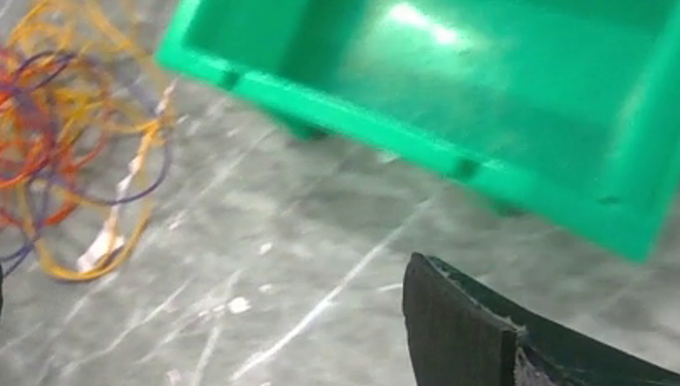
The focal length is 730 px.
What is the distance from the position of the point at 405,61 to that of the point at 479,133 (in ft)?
0.151

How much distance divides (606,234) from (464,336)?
15.0 centimetres

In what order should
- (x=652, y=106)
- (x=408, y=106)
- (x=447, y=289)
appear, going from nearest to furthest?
1. (x=447, y=289)
2. (x=652, y=106)
3. (x=408, y=106)

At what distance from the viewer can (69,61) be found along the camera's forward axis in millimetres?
381

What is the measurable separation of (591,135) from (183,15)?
0.163 meters

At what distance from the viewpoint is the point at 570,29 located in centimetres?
30.8

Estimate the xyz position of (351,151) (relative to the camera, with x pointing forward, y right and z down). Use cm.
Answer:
(32.7, 0.4, -1.8)

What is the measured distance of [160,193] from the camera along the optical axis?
0.352 meters

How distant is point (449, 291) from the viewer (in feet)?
0.398

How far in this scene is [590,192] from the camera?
0.964ft

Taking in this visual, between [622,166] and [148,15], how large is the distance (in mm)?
241

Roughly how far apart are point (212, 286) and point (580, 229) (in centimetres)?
16.6

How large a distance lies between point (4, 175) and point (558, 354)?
35.8 centimetres

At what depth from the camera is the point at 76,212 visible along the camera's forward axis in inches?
14.37

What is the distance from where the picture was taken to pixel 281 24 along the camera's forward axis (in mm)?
328

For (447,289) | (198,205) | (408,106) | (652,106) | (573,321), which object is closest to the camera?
(447,289)

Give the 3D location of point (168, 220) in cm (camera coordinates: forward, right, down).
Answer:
(34.8, -8.4, 1.4)

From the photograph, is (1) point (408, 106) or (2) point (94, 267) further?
(2) point (94, 267)

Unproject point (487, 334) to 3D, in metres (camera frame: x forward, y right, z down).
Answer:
(0.104, 0.020, 0.019)

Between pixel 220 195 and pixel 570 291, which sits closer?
pixel 570 291

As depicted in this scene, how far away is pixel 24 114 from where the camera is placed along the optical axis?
38.2cm

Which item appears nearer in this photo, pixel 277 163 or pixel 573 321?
pixel 573 321

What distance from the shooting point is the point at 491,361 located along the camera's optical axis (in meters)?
0.103
